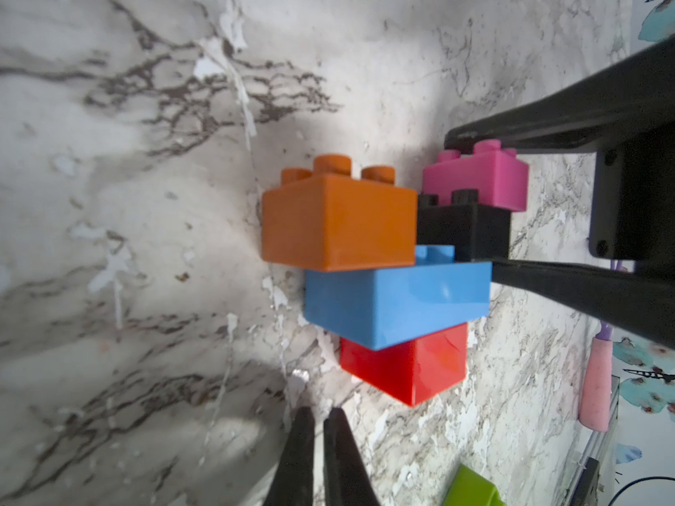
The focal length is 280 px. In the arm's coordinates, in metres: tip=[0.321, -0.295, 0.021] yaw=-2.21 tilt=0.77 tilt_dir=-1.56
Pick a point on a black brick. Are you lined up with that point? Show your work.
Black brick: pixel (465, 227)
Going straight down, the gripper lands at: (306, 410)
Offset right in the image ≈ 0.037 m
Offset up in the image ≈ 0.060 m
Image right, in the arm's axes = (cos(yaw), sin(yaw)) = (cos(-2.21), sin(-2.21)) = (-0.597, -0.803)
Image up, in the arm's axes = (-sin(yaw), cos(yaw)) = (0.803, -0.597)
Move = offset right * image right + offset up * image up = 0.037 * (-0.597, -0.803) + 0.060 * (0.803, -0.597) = (0.026, -0.066) m
Target = tip + move = (0.321, -0.295) + (0.026, -0.066) = (0.347, -0.361) m
Length of the move = sqrt(0.026^2 + (-0.066)^2) = 0.071 m
Lined up (within 0.02 m)? 0.071 >= 0.02, so no
